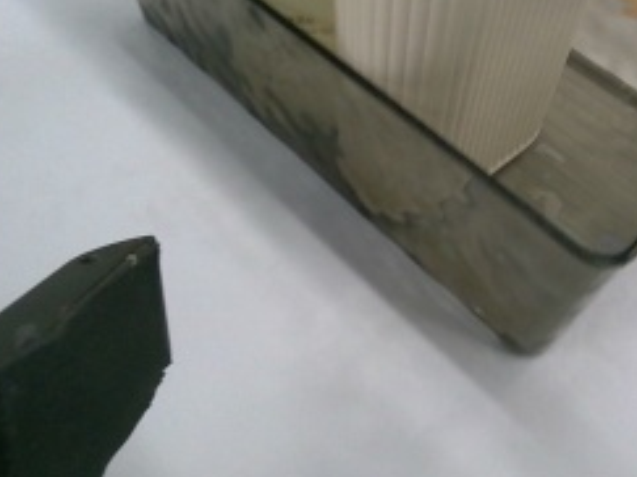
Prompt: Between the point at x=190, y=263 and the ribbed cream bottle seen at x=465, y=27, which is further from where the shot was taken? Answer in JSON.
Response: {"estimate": "point at x=190, y=263"}

